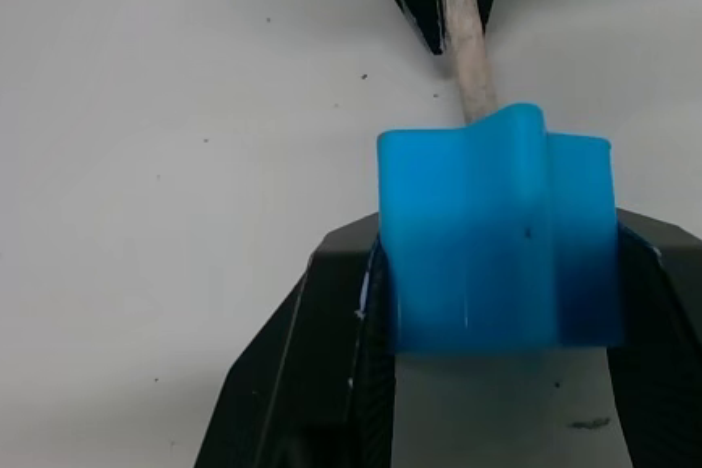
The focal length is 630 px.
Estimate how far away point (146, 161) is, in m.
0.106
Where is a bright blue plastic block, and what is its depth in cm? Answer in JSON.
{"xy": [495, 208], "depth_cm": 7.6}
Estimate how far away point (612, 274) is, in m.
0.080
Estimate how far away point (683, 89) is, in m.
0.112
